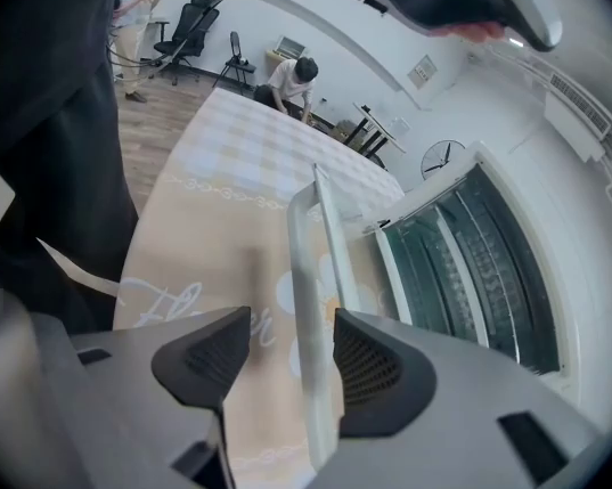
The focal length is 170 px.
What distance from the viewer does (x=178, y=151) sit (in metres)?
0.195

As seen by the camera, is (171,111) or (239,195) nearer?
(239,195)

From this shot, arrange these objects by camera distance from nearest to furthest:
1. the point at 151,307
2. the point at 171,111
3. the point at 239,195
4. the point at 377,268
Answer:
1. the point at 151,307
2. the point at 239,195
3. the point at 377,268
4. the point at 171,111

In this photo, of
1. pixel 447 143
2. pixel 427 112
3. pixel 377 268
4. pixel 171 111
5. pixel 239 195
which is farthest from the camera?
pixel 427 112

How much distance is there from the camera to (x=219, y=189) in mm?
212

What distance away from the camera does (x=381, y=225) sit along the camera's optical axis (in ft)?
1.103

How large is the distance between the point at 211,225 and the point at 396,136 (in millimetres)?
2361

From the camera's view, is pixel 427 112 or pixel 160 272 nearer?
pixel 160 272

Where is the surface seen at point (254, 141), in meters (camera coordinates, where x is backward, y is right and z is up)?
(-0.297, -0.100, 0.202)

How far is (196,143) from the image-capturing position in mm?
219

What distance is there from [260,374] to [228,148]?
1.064ft

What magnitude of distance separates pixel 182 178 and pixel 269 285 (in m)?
0.180

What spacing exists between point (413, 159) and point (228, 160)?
143.21 inches

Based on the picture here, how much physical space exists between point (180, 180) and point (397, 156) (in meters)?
3.865

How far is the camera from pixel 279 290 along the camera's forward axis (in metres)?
0.204

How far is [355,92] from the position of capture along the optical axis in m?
2.252

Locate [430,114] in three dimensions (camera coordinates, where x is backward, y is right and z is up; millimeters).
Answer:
(-2365, 2408, 2377)

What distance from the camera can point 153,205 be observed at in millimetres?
153

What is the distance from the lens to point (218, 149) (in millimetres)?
238

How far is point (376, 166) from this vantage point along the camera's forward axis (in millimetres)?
659

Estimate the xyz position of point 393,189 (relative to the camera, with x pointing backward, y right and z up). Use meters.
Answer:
(-0.643, 0.359, 0.216)

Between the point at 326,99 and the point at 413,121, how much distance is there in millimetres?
1830

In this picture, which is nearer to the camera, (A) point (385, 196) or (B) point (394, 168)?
(A) point (385, 196)
